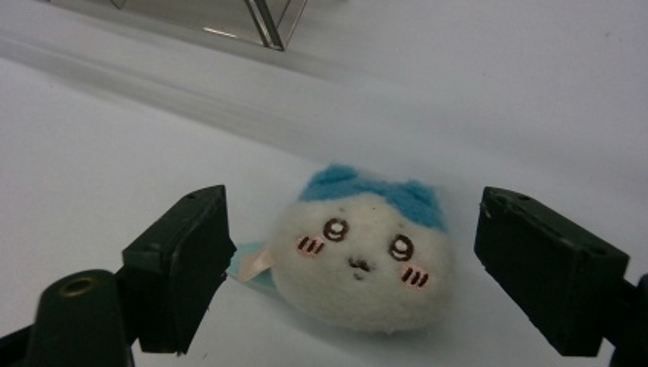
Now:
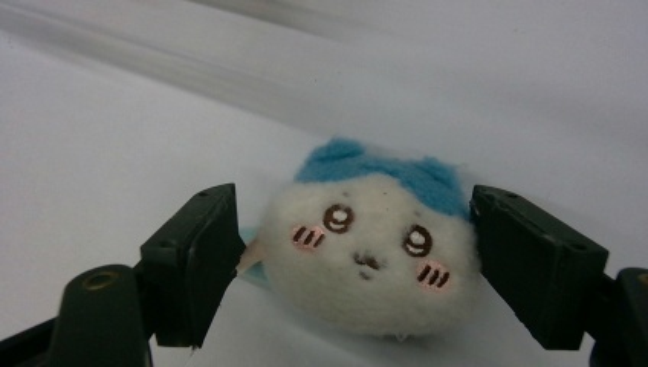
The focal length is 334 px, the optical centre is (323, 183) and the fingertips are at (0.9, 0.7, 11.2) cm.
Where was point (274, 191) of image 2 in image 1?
[281, 208]
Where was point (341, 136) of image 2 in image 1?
[338, 163]
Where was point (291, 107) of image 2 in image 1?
[294, 137]
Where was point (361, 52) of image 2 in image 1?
[356, 92]
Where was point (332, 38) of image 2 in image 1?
[331, 81]
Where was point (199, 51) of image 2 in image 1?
[213, 89]
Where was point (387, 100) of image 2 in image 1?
[377, 132]
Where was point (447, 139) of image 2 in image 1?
[428, 166]
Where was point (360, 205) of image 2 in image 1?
[353, 219]
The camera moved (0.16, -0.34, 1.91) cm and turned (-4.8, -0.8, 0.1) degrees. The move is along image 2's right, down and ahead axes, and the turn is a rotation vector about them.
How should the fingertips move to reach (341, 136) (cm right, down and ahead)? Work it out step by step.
Match in image 1: (338, 163)
Lens distortion: small
Corrected for the turn = (338, 163) rotated by (4.8, 0.8, -0.1) degrees = (343, 135)
Disparity in x = 343 - 341 = 2 px, too small to triangulate
Depth ~ 12.8 cm
Right of the camera = (x - centre x) * depth / focal length = (341 - 323) * 12.8 / 334 = 0.7 cm
Down from the camera = (y - centre y) * depth / focal length = (136 - 183) * 12.8 / 334 = -1.8 cm
From the fingertips = (right, down, depth) - fingertips = (0.7, -1.8, 12.8) - (0.9, 0.7, 11.2) = (-0.2, -2.5, 1.6) cm
Would the fingertips close on that exact spot? no
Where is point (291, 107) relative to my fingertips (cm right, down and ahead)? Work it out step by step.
Match in image 1: (294, 137)
Lens distortion: small
Corrected for the turn = (294, 137) rotated by (4.8, 0.8, -0.1) degrees = (298, 108)
Disparity in x = 298 - 291 = 7 px, too small to triangulate
Depth ~ 13.3 cm
Right of the camera = (x - centre x) * depth / focal length = (291 - 323) * 13.3 / 334 = -1.3 cm
Down from the camera = (y - centre y) * depth / focal length = (107 - 183) * 13.3 / 334 = -3.0 cm
From the fingertips = (right, down, depth) - fingertips = (-1.3, -3.0, 13.3) - (0.9, 0.7, 11.2) = (-2.2, -3.7, 2.1) cm
Would the fingertips close on that exact spot? no
